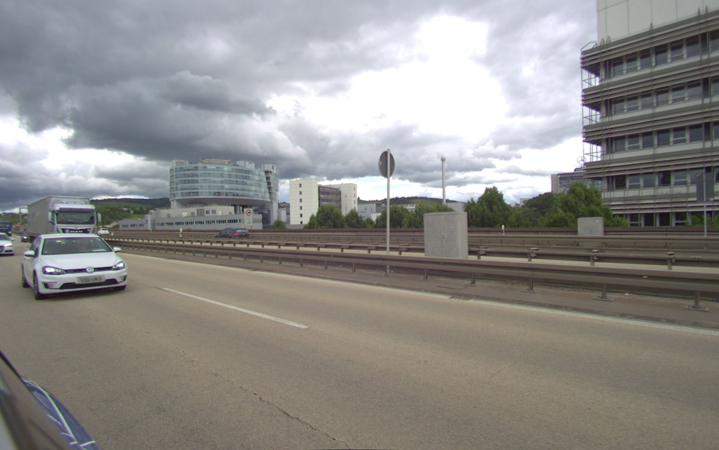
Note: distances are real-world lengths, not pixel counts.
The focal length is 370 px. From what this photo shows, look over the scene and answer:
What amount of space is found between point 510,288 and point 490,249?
61.3 inches

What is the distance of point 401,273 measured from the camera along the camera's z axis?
36.3 feet

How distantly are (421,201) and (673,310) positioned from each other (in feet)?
112

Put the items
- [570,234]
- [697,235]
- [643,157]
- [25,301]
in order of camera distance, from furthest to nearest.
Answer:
1. [643,157]
2. [570,234]
3. [697,235]
4. [25,301]

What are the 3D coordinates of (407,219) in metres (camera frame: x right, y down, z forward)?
(5.65, -0.46, 39.62)

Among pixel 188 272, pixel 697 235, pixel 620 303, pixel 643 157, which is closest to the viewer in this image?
pixel 620 303

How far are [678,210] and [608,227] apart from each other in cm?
2573

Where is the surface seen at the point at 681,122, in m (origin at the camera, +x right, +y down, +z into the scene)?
(32.84, -9.85, 37.46)

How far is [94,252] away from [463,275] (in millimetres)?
10365

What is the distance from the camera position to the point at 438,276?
10.3 metres

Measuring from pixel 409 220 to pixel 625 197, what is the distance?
2414 centimetres

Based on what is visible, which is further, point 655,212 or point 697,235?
point 655,212

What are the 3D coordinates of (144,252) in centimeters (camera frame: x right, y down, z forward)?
(-1521, 200, 2709)

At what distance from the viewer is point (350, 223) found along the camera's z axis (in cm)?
5205

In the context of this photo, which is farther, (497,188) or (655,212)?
(655,212)

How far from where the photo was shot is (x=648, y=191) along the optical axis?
133ft

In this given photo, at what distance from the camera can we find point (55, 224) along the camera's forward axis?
86.7ft

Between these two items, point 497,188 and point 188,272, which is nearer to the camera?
point 188,272

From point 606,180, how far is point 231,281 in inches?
1832

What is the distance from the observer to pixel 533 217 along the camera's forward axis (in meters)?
47.3

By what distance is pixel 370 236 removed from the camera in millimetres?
29947

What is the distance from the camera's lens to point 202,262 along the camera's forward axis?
17.9 m

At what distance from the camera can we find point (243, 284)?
35.4 ft
